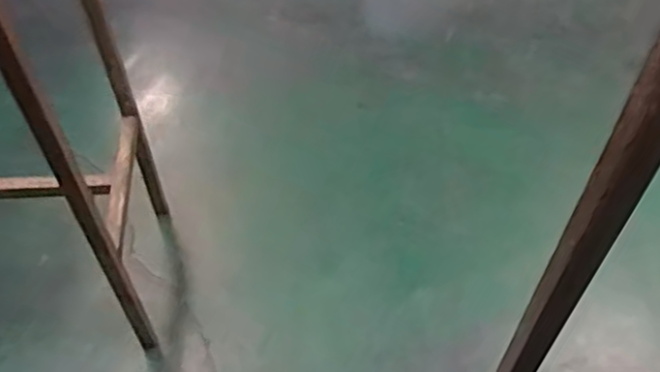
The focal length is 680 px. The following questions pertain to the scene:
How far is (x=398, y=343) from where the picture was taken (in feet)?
4.951

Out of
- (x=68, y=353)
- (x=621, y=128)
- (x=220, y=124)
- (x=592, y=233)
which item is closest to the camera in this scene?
(x=621, y=128)

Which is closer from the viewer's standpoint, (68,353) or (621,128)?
(621,128)

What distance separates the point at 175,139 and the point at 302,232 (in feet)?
1.467

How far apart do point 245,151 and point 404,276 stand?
56.3cm

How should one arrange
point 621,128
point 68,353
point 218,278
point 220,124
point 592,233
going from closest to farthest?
point 621,128
point 592,233
point 68,353
point 218,278
point 220,124

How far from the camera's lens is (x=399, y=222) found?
1.676 m

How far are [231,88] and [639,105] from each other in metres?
1.616

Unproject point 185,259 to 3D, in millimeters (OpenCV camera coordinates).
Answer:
(-352, 181, 1641)

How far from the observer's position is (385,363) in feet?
4.882

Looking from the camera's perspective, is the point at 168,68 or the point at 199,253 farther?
the point at 168,68

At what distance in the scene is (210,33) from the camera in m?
2.142

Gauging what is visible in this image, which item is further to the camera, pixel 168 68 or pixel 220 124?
pixel 168 68

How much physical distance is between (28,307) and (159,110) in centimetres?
66.1

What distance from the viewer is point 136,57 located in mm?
2065

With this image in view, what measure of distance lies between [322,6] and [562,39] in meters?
0.746

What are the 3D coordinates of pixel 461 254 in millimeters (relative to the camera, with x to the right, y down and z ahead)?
(307, 164, 1585)

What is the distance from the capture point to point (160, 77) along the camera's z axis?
6.844ft

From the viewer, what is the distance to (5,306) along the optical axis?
4.979ft

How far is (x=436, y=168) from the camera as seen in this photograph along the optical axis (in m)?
1.754

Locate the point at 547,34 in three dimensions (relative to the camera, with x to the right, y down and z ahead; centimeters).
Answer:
(63.7, -43.6, 205.5)

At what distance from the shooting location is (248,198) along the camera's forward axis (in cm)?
176.6

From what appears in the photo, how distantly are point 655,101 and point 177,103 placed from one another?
164.7 cm
